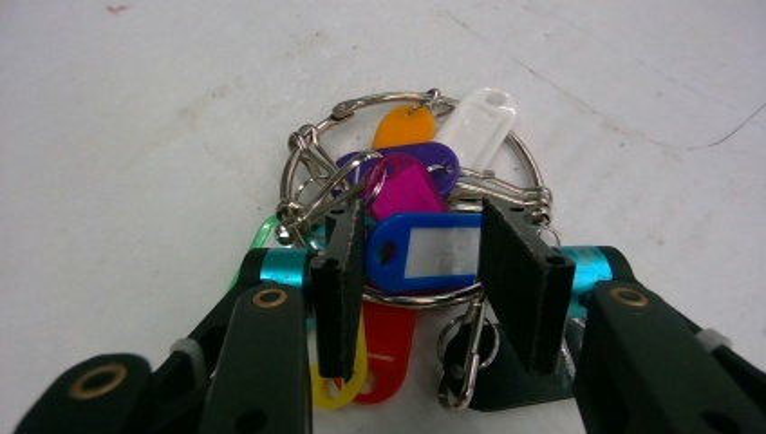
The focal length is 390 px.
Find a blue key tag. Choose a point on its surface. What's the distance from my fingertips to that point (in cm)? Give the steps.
Where the fingertips would meet: at (414, 239), depth ~ 11.2 cm
Blue key tag: at (421, 248), depth ~ 10.4 cm
Forward = object depth - fingertip depth = 10.4 - 11.2 = -0.8 cm
Right of the fingertips ~ 0.1 cm
Down from the fingertips ~ 0.2 cm
Total distance = sqrt(forward**2 + right**2 + down**2) = sqrt((-0.8)**2 + 0.1**2 + 0.2**2) = 0.8 cm
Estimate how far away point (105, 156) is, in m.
0.15
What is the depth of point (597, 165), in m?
0.14
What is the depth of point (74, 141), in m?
0.16
